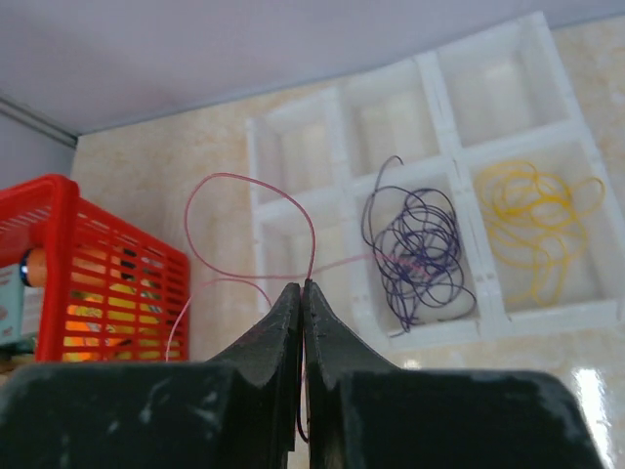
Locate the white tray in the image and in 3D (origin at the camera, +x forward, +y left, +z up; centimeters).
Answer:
(509,320), at (36.5, -18.9, -8.0)

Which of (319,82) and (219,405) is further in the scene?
(319,82)

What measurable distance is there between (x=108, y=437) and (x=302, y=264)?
1.590 ft

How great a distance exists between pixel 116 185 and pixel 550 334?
2.323ft

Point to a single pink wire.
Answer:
[234,176]

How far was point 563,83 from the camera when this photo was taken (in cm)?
37.6

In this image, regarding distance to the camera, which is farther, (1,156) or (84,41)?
(1,156)

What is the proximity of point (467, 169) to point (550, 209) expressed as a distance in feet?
0.364

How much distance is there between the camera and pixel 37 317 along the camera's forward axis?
20.51 inches

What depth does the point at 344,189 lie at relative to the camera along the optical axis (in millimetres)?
434

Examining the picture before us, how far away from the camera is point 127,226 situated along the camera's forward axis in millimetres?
465

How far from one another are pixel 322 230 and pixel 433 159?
17.4cm

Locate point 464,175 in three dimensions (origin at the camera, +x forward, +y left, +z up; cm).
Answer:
(38.5, -15.4, 6.3)

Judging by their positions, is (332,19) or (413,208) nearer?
(413,208)

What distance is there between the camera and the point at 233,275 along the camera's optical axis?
55.4 cm

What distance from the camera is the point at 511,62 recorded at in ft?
1.549

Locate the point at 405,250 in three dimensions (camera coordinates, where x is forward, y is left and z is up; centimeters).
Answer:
(45.6, -11.1, -1.5)

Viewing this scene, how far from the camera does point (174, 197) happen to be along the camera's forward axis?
63.7cm

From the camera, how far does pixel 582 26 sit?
459 millimetres
